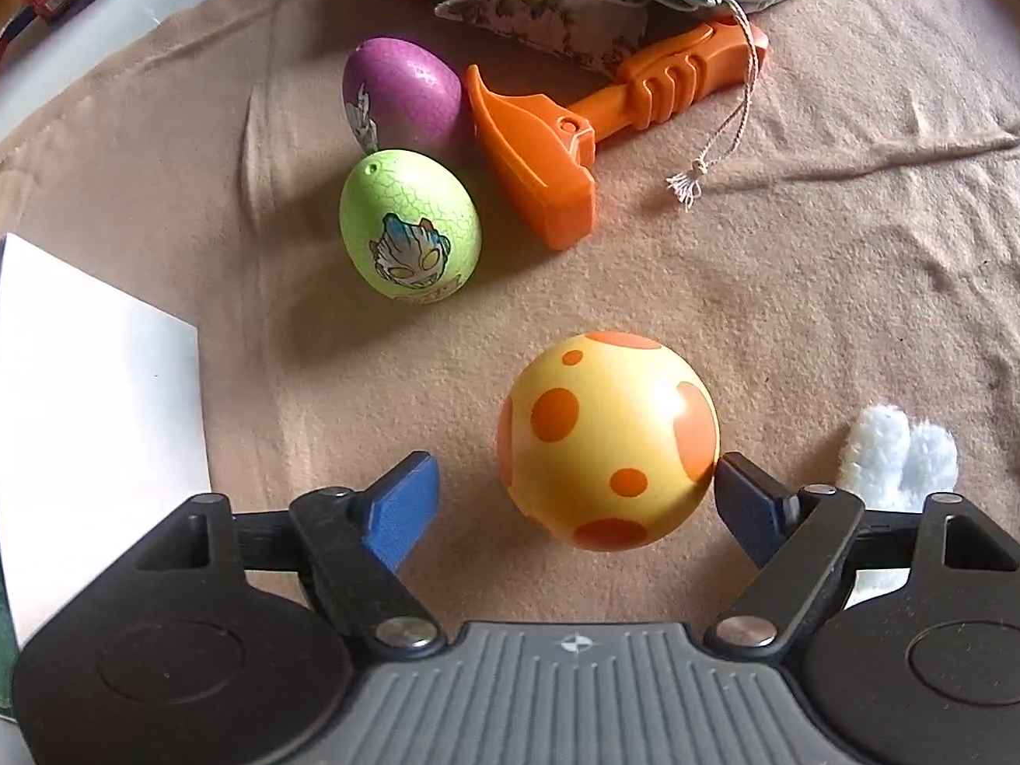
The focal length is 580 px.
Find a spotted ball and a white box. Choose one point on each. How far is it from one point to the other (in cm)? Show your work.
Spotted ball: at (609, 439), depth ≈ 13.2 cm
White box: at (96, 435), depth ≈ 14.7 cm
Offset in the image plane ≈ 17.5 cm
Depth offset = 14.7 - 13.2 = 1.5 cm
Distance = √(offset in the image plane² + depth offset²) = √(17.5² + 1.5²) = 17.6 cm
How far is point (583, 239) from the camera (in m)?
0.229
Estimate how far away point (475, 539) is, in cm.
19.9
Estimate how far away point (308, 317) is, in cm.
22.8
